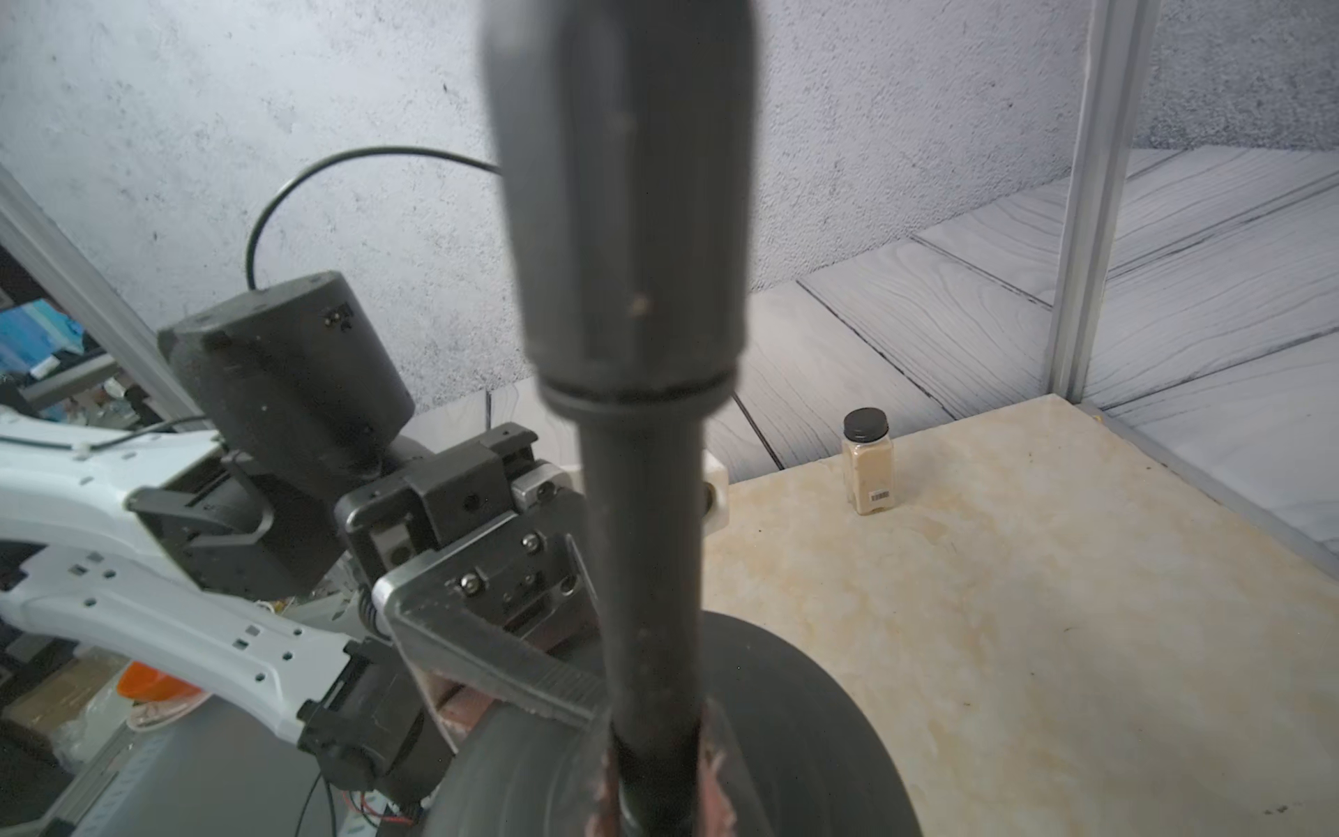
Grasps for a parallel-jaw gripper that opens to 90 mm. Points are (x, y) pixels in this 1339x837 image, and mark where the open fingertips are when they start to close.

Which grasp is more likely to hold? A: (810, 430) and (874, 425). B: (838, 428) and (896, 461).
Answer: B

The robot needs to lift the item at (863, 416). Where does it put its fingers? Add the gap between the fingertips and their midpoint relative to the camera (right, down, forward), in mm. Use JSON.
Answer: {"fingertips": [[832, 445], [902, 441]], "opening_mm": 68, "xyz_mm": [219, -2, 499]}

